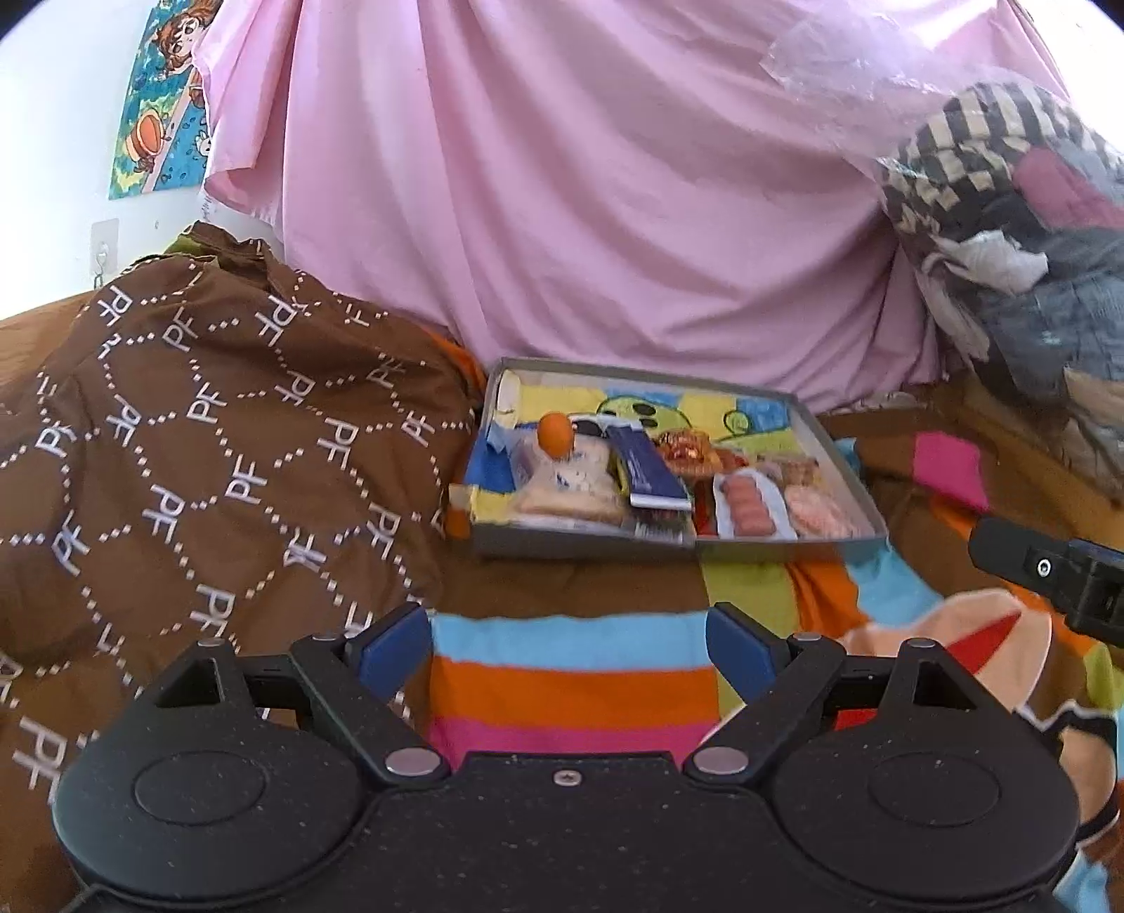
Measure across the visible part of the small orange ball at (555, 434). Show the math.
Physical size: about 3.9 cm
Edges: (555, 412), (555, 460)
Size in pixels = 460 - 412 = 48 px
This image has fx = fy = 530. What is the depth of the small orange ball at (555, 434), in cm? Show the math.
Distance = focal length * physical size / size in pixels = 530 * 3.9 / 48 = 43.1 cm
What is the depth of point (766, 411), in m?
0.582
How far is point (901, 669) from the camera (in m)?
0.076
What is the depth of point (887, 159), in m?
0.404
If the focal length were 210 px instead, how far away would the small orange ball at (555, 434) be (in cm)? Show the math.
Distance = focal length * physical size / size in pixels = 210 * 3.9 / 48 = 17.1 cm
